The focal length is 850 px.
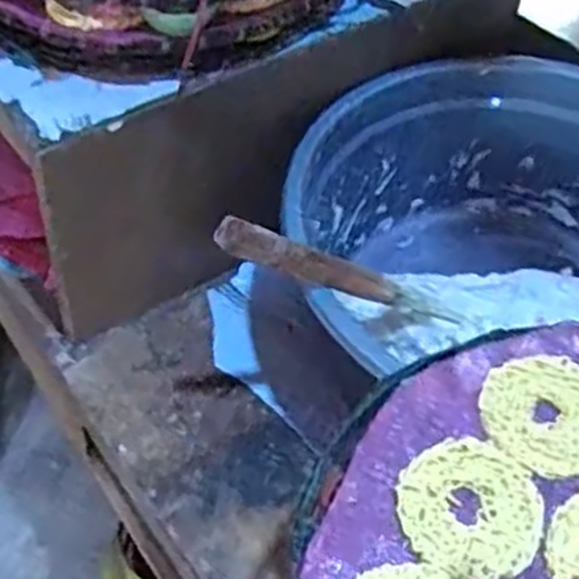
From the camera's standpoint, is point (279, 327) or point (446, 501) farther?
point (279, 327)

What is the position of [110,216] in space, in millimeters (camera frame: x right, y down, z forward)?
(-141, -58, 670)

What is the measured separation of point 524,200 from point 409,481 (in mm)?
513

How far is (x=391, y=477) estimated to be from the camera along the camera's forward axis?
1.579ft

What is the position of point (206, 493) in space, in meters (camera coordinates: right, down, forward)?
(-0.067, 0.165, 0.696)

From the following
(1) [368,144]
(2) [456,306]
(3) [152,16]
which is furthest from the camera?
(1) [368,144]

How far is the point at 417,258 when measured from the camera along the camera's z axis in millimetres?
873

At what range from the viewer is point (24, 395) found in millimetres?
1519

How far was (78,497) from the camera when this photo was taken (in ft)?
4.712

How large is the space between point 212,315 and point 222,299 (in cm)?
2.2

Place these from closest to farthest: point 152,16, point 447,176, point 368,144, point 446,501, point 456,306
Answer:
1. point 446,501
2. point 152,16
3. point 456,306
4. point 368,144
5. point 447,176

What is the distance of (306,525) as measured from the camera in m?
0.457

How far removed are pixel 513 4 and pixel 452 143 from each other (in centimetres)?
14.9

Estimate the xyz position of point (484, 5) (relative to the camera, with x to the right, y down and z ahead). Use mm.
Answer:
(188, -274, 815)

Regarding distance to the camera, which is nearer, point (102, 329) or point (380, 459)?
point (380, 459)

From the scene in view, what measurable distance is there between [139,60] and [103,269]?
0.567 ft

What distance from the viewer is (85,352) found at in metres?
0.783

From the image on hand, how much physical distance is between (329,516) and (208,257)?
39.7 cm

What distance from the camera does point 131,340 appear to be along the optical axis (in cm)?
79.5

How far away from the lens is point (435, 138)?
842mm

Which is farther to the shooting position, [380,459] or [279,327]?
[279,327]

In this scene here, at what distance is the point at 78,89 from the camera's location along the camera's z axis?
646 mm

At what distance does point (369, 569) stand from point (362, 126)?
0.441 m
